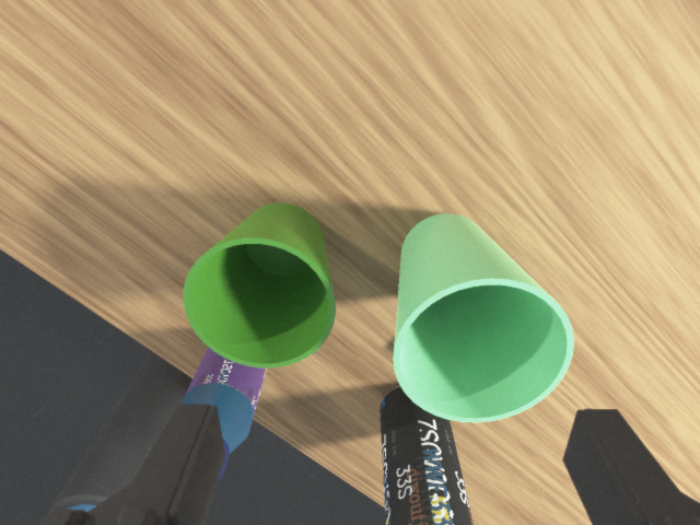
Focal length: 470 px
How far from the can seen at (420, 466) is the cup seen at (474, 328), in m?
0.094 metres
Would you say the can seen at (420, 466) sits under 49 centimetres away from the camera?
Yes
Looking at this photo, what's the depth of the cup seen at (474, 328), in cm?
28.8 centimetres
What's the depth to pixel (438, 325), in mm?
294 millimetres
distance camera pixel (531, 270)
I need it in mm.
323 millimetres
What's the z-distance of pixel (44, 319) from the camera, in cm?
130.7 centimetres
